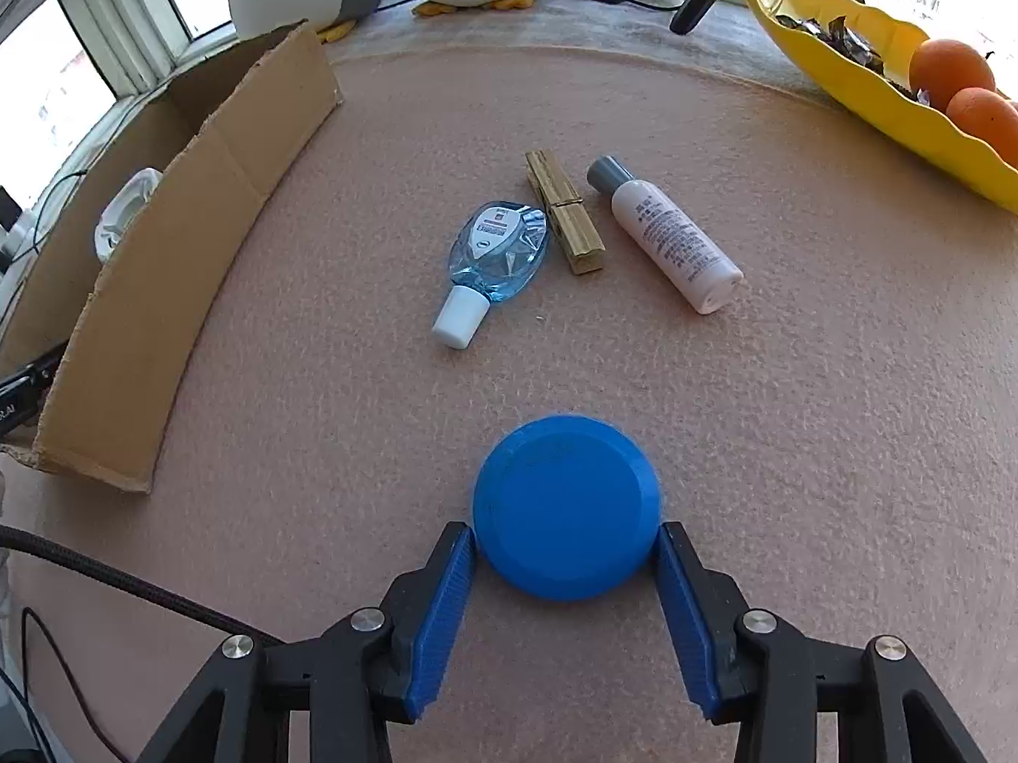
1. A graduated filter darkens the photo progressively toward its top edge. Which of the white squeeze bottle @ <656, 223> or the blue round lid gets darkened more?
The white squeeze bottle
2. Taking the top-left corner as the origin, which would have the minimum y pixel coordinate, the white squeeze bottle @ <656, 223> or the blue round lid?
The white squeeze bottle
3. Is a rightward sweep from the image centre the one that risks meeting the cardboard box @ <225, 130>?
No
